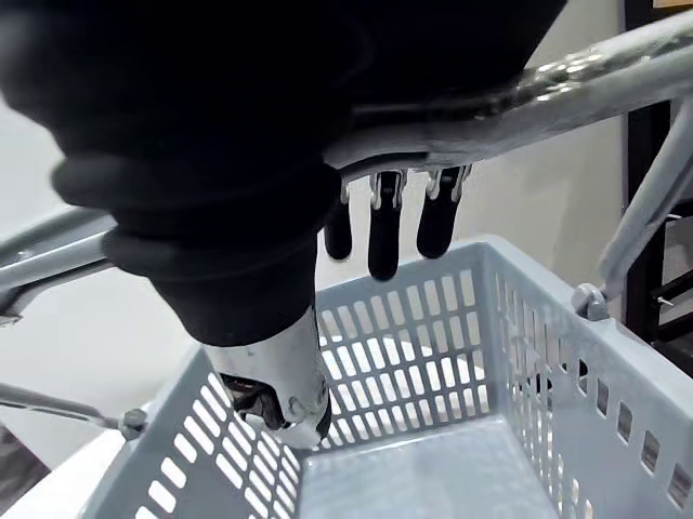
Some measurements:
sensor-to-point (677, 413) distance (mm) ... 102
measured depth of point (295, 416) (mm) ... 127
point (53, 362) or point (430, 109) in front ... point (430, 109)
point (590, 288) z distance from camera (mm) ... 150
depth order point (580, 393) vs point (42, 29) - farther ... point (580, 393)
